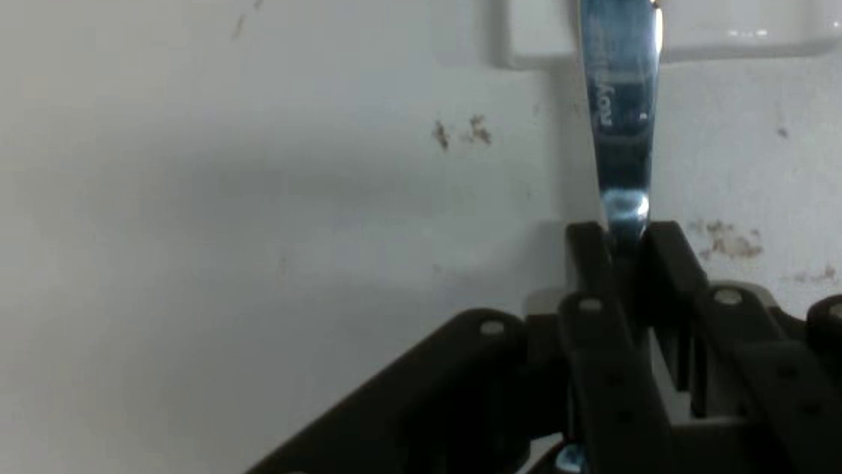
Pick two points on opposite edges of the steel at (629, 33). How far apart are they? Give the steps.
Actual span ≈ 1.8 cm
Edge pixels: (581, 34), (661, 33)
Apparent span = sqrt((661 - 581)^2 + (34 - 33)^2) = 80 px
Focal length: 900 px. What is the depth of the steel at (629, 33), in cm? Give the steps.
Distance from the camera = focal length * actual span / apparent span = 900 * 1.8 / 80 = 20.2 cm
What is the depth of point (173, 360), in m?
0.22
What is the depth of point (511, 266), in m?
0.22
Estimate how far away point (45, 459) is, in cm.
22.7
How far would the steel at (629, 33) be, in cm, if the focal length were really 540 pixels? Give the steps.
Distance from the camera = focal length * actual span / apparent span = 540 * 1.8 / 80 = 12.2 cm
